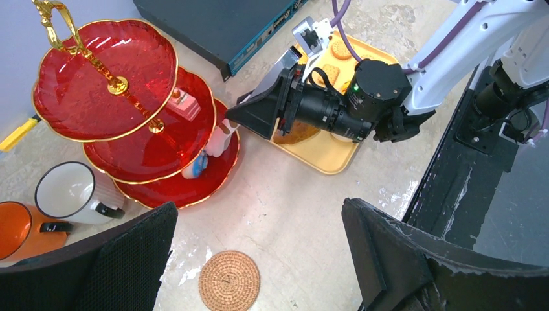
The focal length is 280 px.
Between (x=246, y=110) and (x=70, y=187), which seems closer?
(x=246, y=110)

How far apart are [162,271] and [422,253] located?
4.34 inches

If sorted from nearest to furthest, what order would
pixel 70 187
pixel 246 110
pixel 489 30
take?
1. pixel 489 30
2. pixel 246 110
3. pixel 70 187

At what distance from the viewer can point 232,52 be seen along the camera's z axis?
562 millimetres

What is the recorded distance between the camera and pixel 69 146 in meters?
0.541

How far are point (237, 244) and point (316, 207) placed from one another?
0.497 ft

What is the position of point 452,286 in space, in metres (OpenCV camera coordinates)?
(0.038, 0.028, 0.060)

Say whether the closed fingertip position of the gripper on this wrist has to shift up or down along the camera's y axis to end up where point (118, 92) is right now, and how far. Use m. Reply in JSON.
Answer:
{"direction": "up", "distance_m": 0.100}

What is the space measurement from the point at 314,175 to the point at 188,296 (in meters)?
0.294

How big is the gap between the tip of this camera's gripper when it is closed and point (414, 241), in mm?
80

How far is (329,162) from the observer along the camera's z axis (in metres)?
0.522

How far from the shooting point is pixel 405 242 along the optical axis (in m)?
0.085

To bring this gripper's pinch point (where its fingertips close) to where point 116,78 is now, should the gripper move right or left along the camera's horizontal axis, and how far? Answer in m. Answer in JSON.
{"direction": "left", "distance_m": 0.178}

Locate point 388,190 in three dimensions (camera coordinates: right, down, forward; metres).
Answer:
(0.200, 0.059, 0.505)

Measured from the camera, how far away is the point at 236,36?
1.889 feet

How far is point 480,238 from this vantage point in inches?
18.45

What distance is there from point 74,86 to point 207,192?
0.805 ft

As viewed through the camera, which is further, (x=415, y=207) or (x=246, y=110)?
(x=415, y=207)

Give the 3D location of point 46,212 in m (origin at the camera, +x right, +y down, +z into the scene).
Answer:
(-0.346, 0.080, 0.409)

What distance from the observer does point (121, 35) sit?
0.328m

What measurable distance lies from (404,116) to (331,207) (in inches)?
8.03

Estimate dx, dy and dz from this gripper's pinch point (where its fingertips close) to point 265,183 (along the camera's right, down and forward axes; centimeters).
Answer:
(-1.6, 2.2, 36.4)

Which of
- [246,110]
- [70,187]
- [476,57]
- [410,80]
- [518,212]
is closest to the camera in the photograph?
[476,57]

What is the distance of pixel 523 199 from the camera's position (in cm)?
49.1

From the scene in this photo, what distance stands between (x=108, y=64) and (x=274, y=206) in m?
0.325

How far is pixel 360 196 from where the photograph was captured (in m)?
0.502

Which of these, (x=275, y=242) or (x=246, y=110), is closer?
(x=246, y=110)
